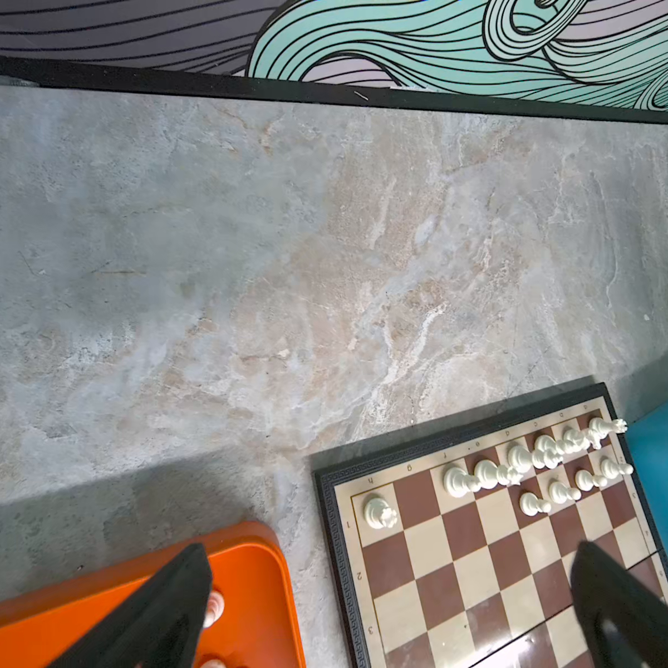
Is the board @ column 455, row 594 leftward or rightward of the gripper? right
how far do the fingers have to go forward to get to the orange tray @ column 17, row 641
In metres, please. The orange tray @ column 17, row 641: 0.051 m.
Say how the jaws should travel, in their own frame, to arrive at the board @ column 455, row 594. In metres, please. Measured from the fingertips in the gripper's frame, the board @ column 455, row 594 lies 0.048 m to the right, 0.180 m down and 0.101 m forward.
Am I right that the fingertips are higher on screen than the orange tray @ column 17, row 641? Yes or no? Yes.
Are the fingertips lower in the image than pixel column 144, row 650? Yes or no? No.
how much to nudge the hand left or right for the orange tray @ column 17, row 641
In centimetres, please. Just about 19.4 cm to the left.
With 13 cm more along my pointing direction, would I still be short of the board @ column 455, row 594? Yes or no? No.
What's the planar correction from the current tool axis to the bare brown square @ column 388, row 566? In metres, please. The gripper should go 0.001 m to the right and 0.153 m down.
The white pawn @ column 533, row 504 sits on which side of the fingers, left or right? right
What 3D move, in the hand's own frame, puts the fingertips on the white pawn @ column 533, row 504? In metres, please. The fingertips will meet the white pawn @ column 533, row 504 after a gripper-frame move of 0.113 m to the right, 0.148 m down and 0.146 m forward.
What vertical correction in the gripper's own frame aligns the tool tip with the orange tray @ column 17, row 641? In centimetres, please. The up/down move of the end effector in its own frame that lines it up with the orange tray @ column 17, row 641 is 13.1 cm down.
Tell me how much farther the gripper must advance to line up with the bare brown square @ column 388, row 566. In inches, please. About 4.1 in, forward only.
